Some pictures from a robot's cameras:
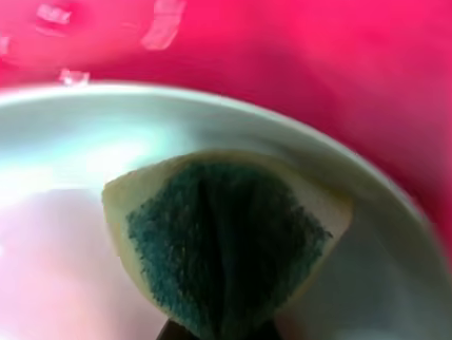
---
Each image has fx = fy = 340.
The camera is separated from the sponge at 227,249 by 7.2 centimeters.
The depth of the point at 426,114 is 9.5 centimeters.
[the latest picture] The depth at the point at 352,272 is 10.1 centimeters.
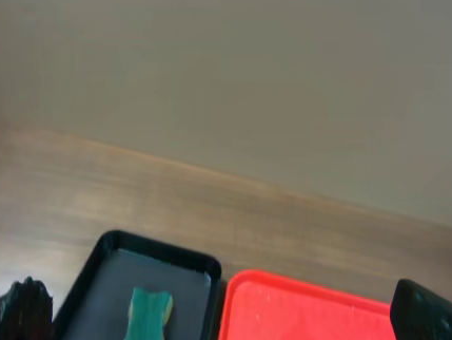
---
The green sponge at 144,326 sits 41.9 centimeters from the camera.
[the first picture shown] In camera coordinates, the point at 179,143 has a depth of 8.4 centimeters.
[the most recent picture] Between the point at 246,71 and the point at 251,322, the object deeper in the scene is the point at 246,71.
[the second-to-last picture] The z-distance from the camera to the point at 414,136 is 9.6 centimeters.
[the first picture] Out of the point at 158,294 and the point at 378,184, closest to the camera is the point at 158,294.
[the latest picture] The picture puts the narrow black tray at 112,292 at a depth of 47.0 centimeters.
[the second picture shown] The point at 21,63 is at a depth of 61.3 centimeters.
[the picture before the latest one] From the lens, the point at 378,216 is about 9.8 centimeters away.
